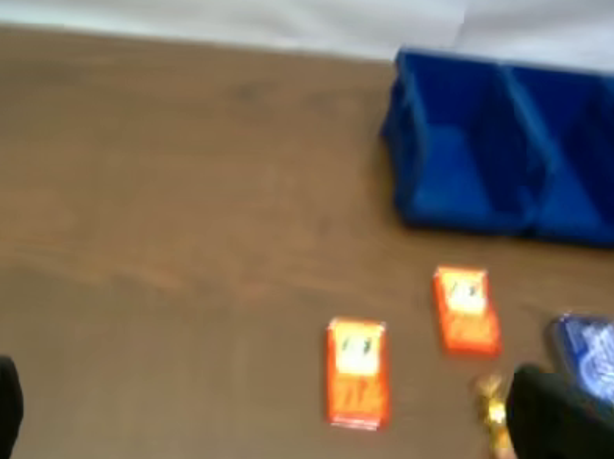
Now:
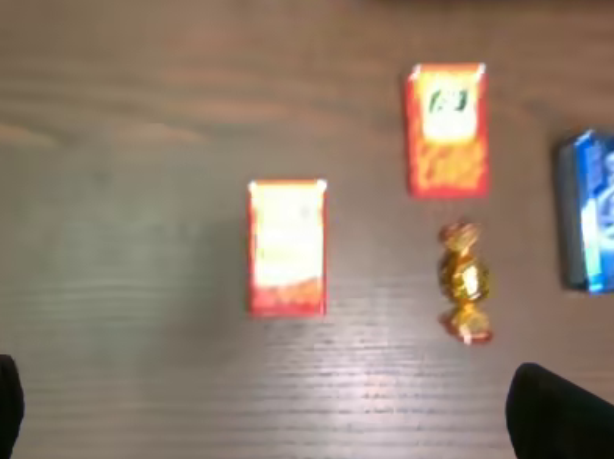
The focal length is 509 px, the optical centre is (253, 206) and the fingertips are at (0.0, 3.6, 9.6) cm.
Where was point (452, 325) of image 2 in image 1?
[489, 451]
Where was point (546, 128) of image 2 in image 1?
[538, 322]
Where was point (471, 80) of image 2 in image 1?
[477, 278]
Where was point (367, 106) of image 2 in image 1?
[408, 293]
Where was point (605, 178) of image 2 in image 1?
[585, 345]
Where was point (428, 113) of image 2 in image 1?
[450, 295]
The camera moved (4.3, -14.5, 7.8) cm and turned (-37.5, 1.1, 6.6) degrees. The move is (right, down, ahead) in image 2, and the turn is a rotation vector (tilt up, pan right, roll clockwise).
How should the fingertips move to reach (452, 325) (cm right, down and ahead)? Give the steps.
Match in image 1: (489, 451)
Lens distortion: small
Corrected for the turn = (489, 451) rotated by (37.5, -1.1, -6.6) degrees = (468, 74)
Disparity in y = 74 - 325 = -251 px
Pixels from centre = 74 - 206 = -132 px
Depth = (focal length × move down - pixels from centre × move ahead) / disparity = (509 × (-14.5) - (-132) × 7.8) / (-251) = (-7380.5 - (-1029.6)) / (-251) = -6350.9 / (-251) = 25.3 cm
Right of the camera = (x - centre x) × depth / focal length = (452 - 253) × 25.3 / 509 = 9.9 cm
Down from the camera = (y - centre y) × depth / focal length = (325 - 206) × 25.3 / 509 = 5.9 cm
From the fingertips = (right, down, depth) - fingertips = (9.9, 5.9, 25.3) - (0.0, 3.6, 9.6) = (9.9, 2.3, 15.7) cm
Between the fingers? no
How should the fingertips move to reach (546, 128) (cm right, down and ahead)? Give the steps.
Match in image 1: (538, 322)
Lens distortion: small
Corrected for the turn = (538, 322) rotated by (37.5, -1.1, -6.6) degrees = (543, -65)
Disparity in y = -65 - 128 = -193 px
Pixels from centre = -65 - 206 = -271 px
Depth = (focal length × move down - pixels from centre × move ahead) / disparity = (509 × (-14.5) - (-271) × 7.8) / (-193) = (-7380.5 - (-2113.8)) / (-193) = -5266.7 / (-193) = 27.3 cm
Right of the camera ≈ 15.9 cm
Down from the camera ≈ -4.2 cm
From the fingertips = (right, down, depth) - fingertips = (15.9, -4.2, 27.3) - (0.0, 3.6, 9.6) = (15.9, -7.8, 17.7) cm
Between the fingers? no
